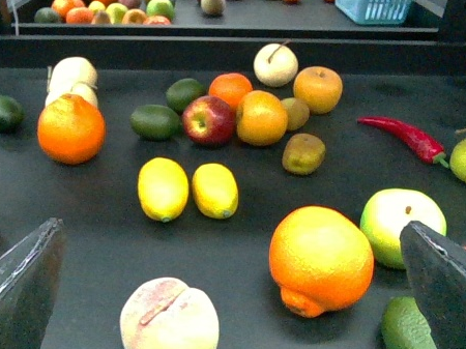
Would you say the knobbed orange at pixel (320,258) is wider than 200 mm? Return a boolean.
false
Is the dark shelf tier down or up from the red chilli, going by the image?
down
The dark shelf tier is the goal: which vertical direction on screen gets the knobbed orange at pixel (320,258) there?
up
